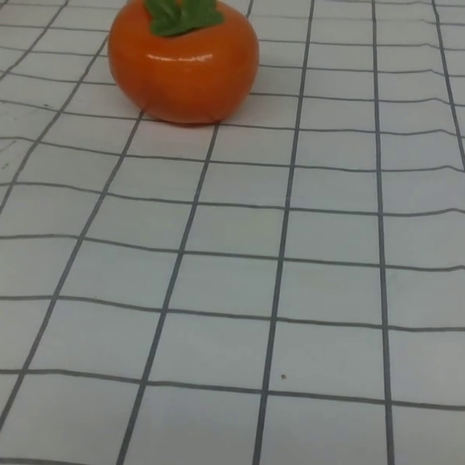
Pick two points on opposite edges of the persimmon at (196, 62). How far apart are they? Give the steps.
Physical size ≈ 8.4 cm
Edge pixels: (109, 62), (258, 62)
Apparent size = 258 - 109 = 149 px
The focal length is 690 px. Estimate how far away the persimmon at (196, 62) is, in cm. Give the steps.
Depth = focal length * physical size / apparent size = 690 * 8.4 / 149 = 38.9 cm
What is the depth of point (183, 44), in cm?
37.6
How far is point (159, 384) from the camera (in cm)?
27.4
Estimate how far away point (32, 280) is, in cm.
31.6
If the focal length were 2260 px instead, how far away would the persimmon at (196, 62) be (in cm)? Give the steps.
Depth = focal length * physical size / apparent size = 2260 * 8.4 / 149 = 127.4 cm
